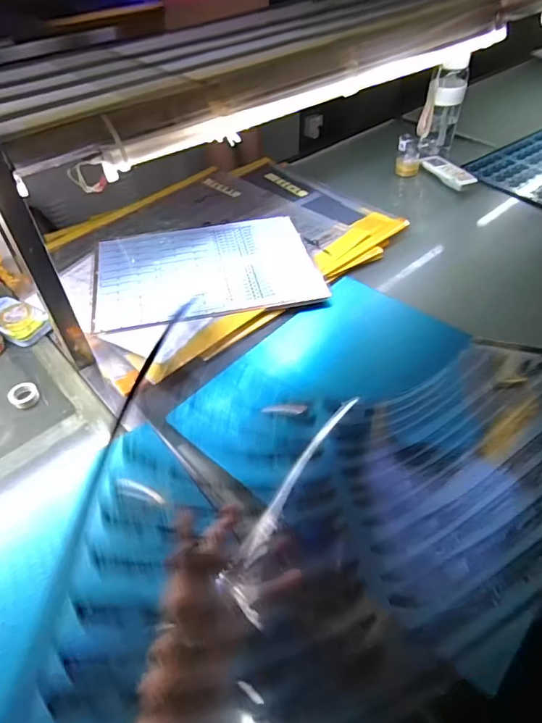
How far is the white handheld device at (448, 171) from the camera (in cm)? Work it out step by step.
Endpoints: (421, 159), (469, 186)
True span ≈ 12.8 cm
Apparent span = sqrt((469 - 421)^2 + (186 - 159)^2) = 55 px
Focal length ≈ 470 px
Depth = focal length * true span / apparent span = 470 * 12.8 / 55 = 109.4 cm
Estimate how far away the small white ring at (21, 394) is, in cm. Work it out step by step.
Endpoints: (6, 396), (40, 396)
True span ≈ 4.7 cm
Apparent span = 40 - 6 = 34 px
Depth = focal length * true span / apparent span = 470 * 4.7 / 34 = 65.0 cm
